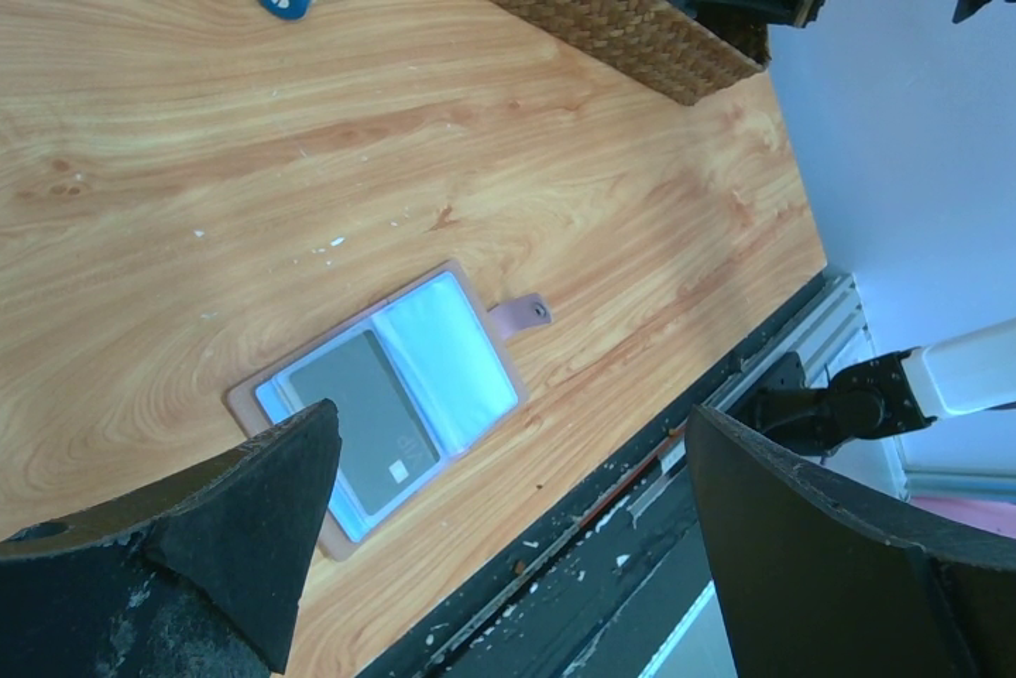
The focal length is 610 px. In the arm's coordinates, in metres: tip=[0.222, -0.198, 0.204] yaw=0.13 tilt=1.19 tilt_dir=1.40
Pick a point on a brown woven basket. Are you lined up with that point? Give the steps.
Brown woven basket: pixel (683, 57)
Where the gripper would land if lowered straight down: (270, 438)
Offset right in the picture ≈ 0.277 m
Offset up in the picture ≈ 0.312 m
Picture right, in the arm's axes = (cos(yaw), sin(yaw)) = (cos(0.13), sin(0.13)) = (0.992, 0.130)
Picture up, in the arm's axes = (-sin(yaw), cos(yaw)) = (-0.130, 0.992)
Move = offset right × picture right + offset up × picture up = 0.277 × (0.992, 0.130) + 0.312 × (-0.130, 0.992) = (0.234, 0.346) m
Target = tip + move = (0.222, -0.198) + (0.234, 0.346) = (0.456, 0.148) m
Distance to move = √(0.234² + 0.346²) = 0.418 m
Lined up (within 0.02 m)? 0.418 ≥ 0.02, so no
